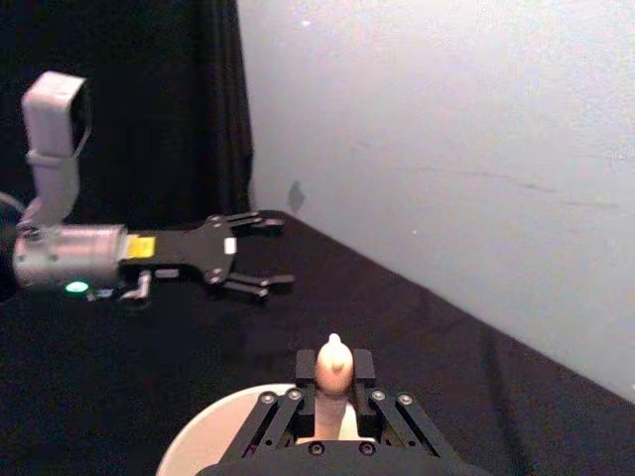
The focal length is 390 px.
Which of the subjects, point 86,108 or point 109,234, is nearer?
point 86,108

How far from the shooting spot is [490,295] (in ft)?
1.554

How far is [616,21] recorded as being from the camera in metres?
0.318

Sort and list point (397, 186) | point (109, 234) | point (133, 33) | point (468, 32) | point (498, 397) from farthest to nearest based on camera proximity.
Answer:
point (133, 33)
point (397, 186)
point (468, 32)
point (498, 397)
point (109, 234)

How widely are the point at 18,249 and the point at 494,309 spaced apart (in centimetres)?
48.8

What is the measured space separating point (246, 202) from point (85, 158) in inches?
14.72

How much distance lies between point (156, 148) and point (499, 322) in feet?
2.647

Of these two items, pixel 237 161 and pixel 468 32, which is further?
pixel 237 161

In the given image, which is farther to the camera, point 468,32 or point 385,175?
point 385,175

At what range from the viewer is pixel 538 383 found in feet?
1.242

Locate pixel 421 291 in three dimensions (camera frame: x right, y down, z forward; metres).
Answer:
(0.148, 0.074, 0.547)

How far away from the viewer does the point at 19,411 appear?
1.104ft

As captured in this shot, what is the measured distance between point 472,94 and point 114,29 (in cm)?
73.9

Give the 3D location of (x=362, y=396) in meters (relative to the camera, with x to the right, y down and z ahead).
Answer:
(0.017, 0.056, 0.139)

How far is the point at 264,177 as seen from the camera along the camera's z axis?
93.3 cm

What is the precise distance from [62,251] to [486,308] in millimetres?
456

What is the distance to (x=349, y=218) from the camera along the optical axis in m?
0.682

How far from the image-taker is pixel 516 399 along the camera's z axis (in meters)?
0.360

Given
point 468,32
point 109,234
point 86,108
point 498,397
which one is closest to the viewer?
point 86,108

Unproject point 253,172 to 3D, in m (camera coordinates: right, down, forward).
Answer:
(-0.154, -0.166, 0.977)

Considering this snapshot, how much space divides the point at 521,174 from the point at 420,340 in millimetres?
211

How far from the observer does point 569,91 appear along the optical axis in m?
0.356

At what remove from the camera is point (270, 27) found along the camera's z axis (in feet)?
2.514
